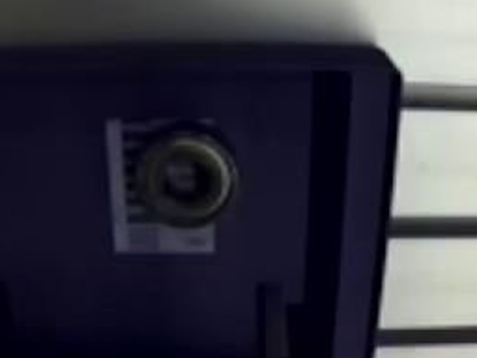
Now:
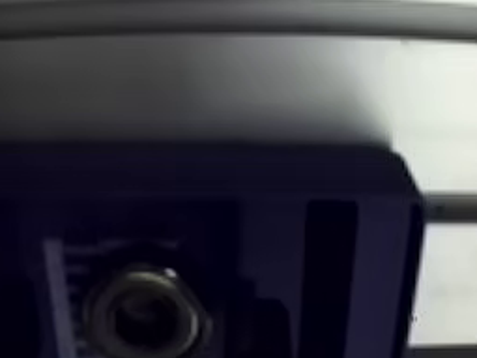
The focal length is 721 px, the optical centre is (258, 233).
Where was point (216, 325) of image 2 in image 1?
[241, 185]
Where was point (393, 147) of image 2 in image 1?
[377, 45]
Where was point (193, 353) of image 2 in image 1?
[224, 210]
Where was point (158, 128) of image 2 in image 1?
[195, 32]
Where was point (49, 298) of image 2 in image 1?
[105, 172]
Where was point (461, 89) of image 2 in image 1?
[427, 2]
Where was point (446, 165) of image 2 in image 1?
[418, 62]
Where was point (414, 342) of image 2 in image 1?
[397, 210]
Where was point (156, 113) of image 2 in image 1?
[194, 20]
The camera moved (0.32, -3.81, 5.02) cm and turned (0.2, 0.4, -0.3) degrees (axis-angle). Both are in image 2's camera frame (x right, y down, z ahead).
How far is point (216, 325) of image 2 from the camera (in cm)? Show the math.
Match in image 1: (241, 185)
Lens distortion: small
Without the rotation = (241, 185) rotated by (-0.2, -0.4, 0.3) degrees = (236, 187)
Shift in y = 187 - 325 = -138 px
Pixels from centre = 187 - 233 = -46 px
Depth = (focal length * move down - pixels from centre * move ahead) / shift = (721 * (-3.81) - (-46) * 5.02) / (-138) = (-2747.01 - (-230.92)) / (-138) = -2516.09 / (-138) = 18.2 cm
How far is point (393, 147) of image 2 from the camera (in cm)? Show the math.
Match in image 1: (377, 45)
Lens distortion: too large to triangulate
Estimated depth: about 17.9 cm
